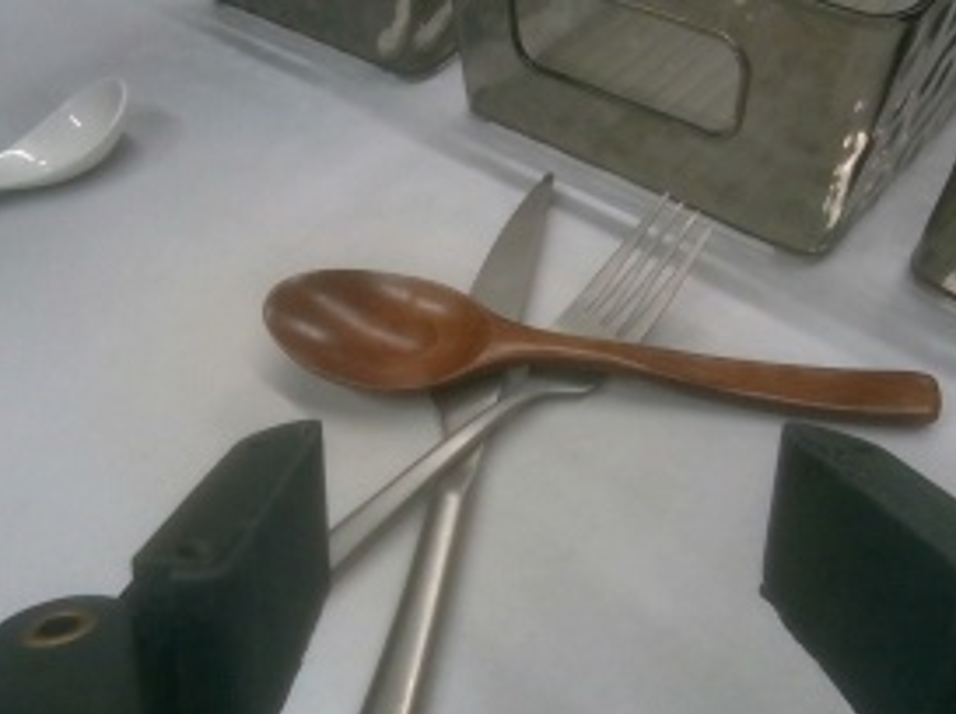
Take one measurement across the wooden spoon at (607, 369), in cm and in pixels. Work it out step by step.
True span ≈ 18.2 cm
Endpoints: (263, 312), (930, 423)
Span in the image = √((930 - 263)² + (423 - 312)²) = 676 px
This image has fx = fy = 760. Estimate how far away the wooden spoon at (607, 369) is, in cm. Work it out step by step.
Depth = focal length × true span / span in the image = 760 × 18.2 / 676 = 20.5 cm
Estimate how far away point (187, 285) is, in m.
0.259
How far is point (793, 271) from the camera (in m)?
0.233
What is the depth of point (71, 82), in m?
0.344
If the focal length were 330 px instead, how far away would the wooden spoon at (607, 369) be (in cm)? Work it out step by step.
Depth = focal length × true span / span in the image = 330 × 18.2 / 676 = 8.9 cm
